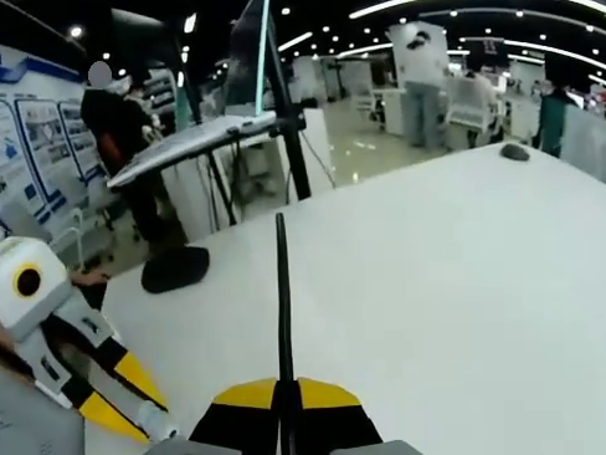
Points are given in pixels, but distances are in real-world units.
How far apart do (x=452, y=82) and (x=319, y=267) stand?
3028mm

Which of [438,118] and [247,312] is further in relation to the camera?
[438,118]

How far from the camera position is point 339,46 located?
4460mm

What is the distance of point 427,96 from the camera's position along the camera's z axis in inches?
103.98

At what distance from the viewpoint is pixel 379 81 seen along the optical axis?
441.8cm

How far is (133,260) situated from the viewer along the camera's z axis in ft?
5.894

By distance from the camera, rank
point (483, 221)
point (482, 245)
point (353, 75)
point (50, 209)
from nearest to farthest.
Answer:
point (482, 245) → point (483, 221) → point (50, 209) → point (353, 75)

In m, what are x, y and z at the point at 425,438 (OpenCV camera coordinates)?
(0.083, 0.129, 0.113)

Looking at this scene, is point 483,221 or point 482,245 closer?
point 482,245

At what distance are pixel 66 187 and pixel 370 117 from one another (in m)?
4.691

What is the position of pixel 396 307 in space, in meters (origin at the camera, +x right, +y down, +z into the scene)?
(0.085, 0.069, 0.217)

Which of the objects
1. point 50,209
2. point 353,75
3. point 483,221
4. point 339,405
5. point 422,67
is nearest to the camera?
point 339,405

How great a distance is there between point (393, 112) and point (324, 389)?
4.207 metres

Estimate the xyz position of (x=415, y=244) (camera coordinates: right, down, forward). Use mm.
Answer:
(134, 18, 292)

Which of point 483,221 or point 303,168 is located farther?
point 303,168

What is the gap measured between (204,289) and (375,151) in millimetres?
3353

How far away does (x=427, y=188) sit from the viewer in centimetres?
41.9

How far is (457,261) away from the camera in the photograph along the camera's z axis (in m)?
0.252

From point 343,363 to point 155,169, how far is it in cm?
33.8

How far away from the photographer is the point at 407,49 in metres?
2.548

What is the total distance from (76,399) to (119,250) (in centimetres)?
242.4

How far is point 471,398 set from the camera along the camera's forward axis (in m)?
0.127

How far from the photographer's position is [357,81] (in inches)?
183.79
